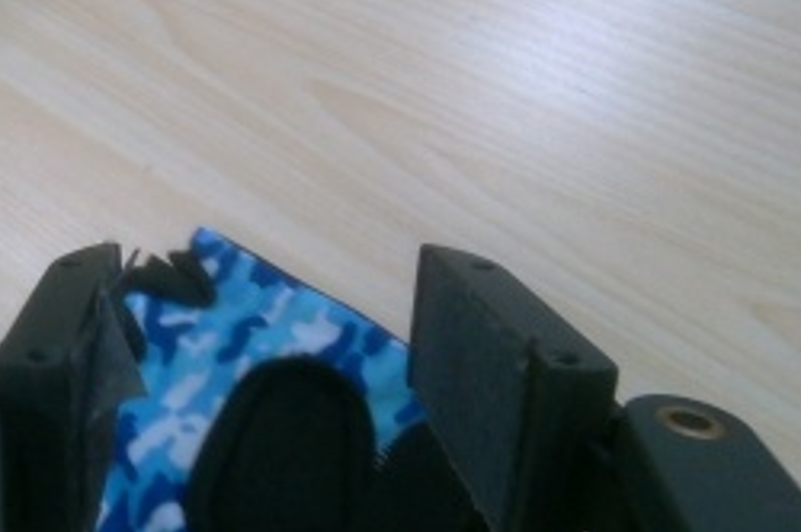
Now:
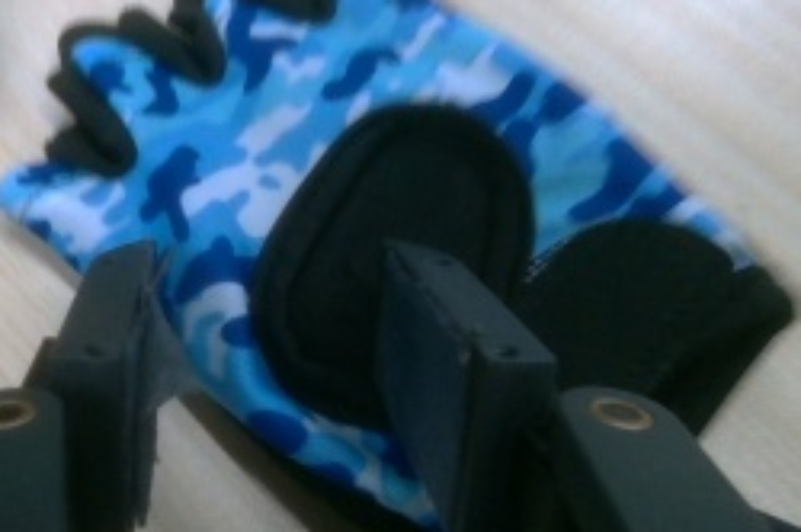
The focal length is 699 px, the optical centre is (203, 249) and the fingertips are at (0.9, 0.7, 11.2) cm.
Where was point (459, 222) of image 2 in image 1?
[325, 433]
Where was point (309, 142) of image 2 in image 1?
[211, 396]
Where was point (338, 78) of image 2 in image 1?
[225, 346]
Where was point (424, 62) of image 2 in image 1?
[281, 325]
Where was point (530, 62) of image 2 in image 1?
[350, 315]
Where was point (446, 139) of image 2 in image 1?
[305, 377]
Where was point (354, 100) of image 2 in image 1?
[238, 361]
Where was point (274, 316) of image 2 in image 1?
[203, 521]
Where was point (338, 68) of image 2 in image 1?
[224, 339]
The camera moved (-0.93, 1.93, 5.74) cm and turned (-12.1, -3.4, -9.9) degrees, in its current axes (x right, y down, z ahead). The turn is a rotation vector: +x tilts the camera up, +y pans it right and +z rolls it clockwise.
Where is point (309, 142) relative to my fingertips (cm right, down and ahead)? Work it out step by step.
Match in image 1: (211, 396)
Lens distortion: small
With the camera's turn undone = (211, 396) rotated by (12.1, 3.4, 9.9) degrees = (240, 250)
Shift in y = 250 - 142 = 108 px
Pixels from centre = 250 - 249 = 1 px
Depth = (focal length × move down - pixels from centre × move ahead) / shift = (699 × 1.93 - 1 × 5.74) / 108 = (1349.07 - 5.74) / 108 = 1343.33 / 108 = 12.4 cm
Right of the camera = (x - centre x) × depth / focal length = (309 - 203) × 12.4 / 699 = 1.9 cm
Down from the camera = (y - centre y) × depth / focal length = (142 - 249) × 12.4 / 699 = -1.9 cm
From the fingertips = (right, down, depth) - fingertips = (1.9, -1.9, 12.4) - (0.9, 0.7, 11.2) = (1.0, -2.6, 1.2) cm
Between the fingers? no
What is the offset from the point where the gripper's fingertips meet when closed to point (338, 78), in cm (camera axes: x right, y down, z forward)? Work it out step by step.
Match in image 1: (225, 346)
Lens distortion: small
With the camera's turn undone = (225, 346) rotated by (12.1, 3.4, 9.9) degrees = (262, 204)
Shift in y = 204 - 78 = 126 px
Pixels from centre = 204 - 249 = -45 px
Depth = (focal length × move down - pixels from centre × move ahead) / shift = (699 × 1.93 - (-45) × 5.74) / 126 = (1349.07 - (-258.3)) / 126 = 1607.37 / 126 = 12.8 cm
Right of the camera = (x - centre x) × depth / focal length = (338 - 203) × 12.8 / 699 = 2.5 cm
Down from the camera = (y - centre y) × depth / focal length = (78 - 249) × 12.8 / 699 = -3.1 cm
From the fingertips = (right, down, depth) - fingertips = (2.5, -3.1, 12.8) - (0.9, 0.7, 11.2) = (1.6, -3.8, 1.6) cm
Between the fingers? no
